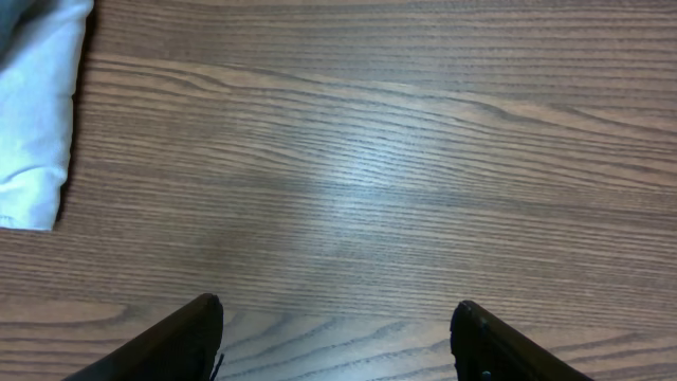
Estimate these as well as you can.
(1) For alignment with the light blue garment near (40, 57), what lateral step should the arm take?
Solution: Roughly 16.1 centimeters to the left.
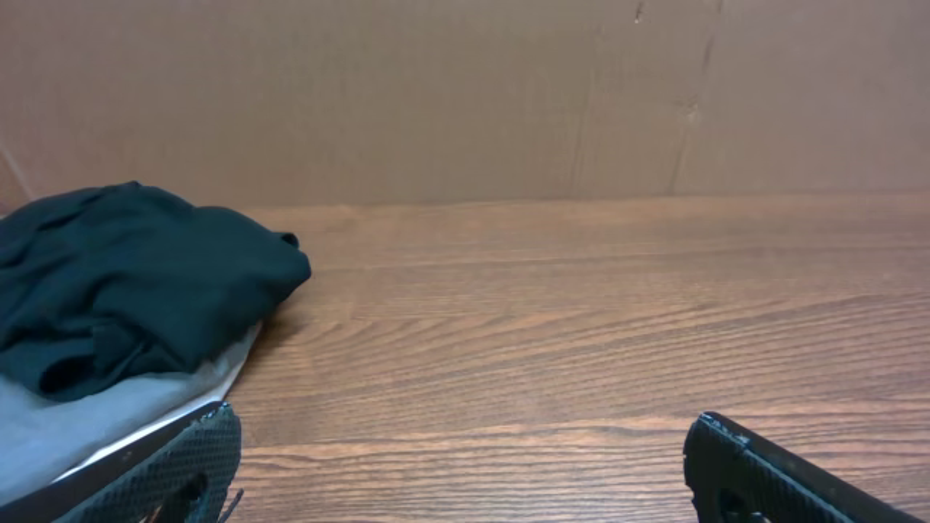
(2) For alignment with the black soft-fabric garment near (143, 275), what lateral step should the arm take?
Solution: Roughly 18.9 centimeters to the left.
